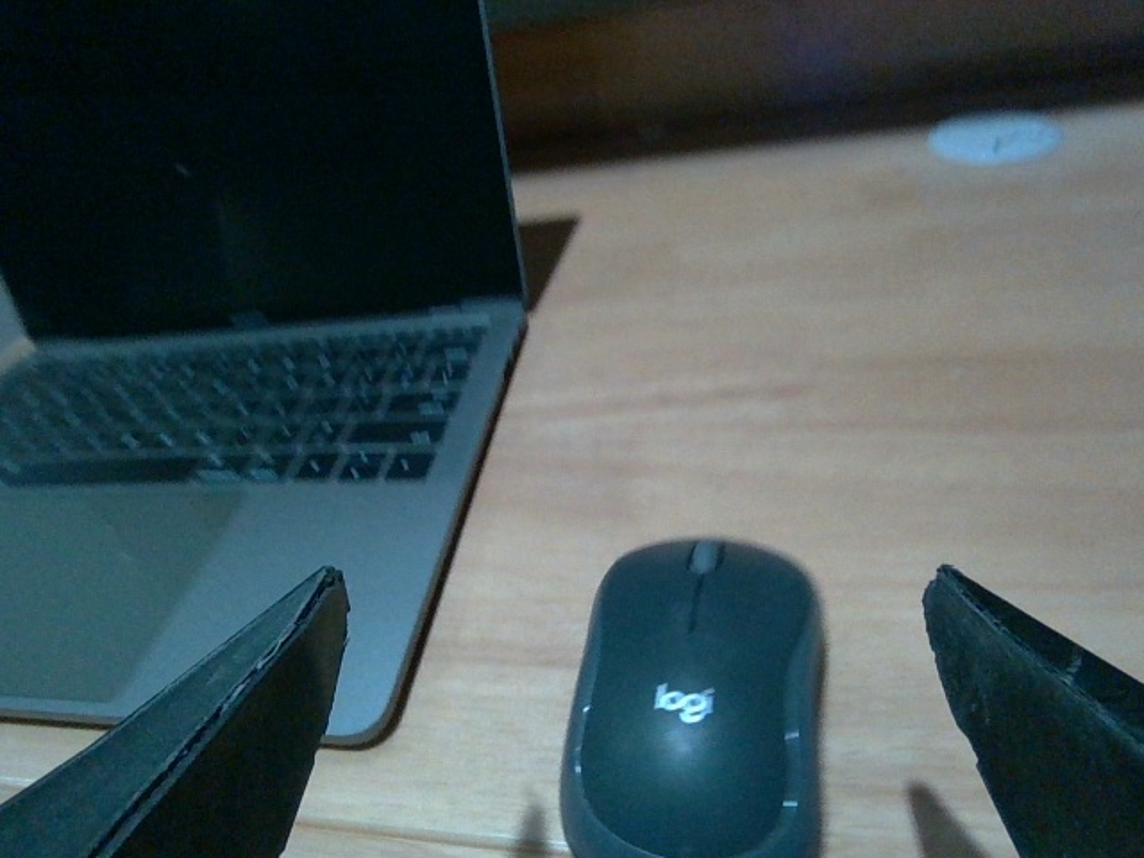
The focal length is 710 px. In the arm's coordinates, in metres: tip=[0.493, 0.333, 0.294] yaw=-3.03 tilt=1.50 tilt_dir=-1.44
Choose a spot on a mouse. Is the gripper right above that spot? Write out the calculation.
Mouse: at (692, 701)
Spot straight below the gripper: (679, 828)
Offset right in the picture ≈ 0.007 m
Offset up in the picture ≈ 0.023 m
Picture right, in the arm's axes = (cos(yaw), sin(yaw)) = (cos(-3.03), sin(-3.03)) = (-0.994, -0.111)
Picture up, in the arm's axes = (-sin(yaw), cos(yaw)) = (0.111, -0.994)
Move = offset right × picture right + offset up × picture up = 0.007 × (-0.994, -0.111) + 0.023 × (0.111, -0.994) = (-0.004, -0.024) m
New position = tip + move = (0.493, 0.333) + (-0.004, -0.024) = (0.489, 0.309) m
Length of the move = √((-0.004)² + (-0.024)²) = 0.024 m
Lined up (within 0.02 m)? 0.024 ≥ 0.02, so no
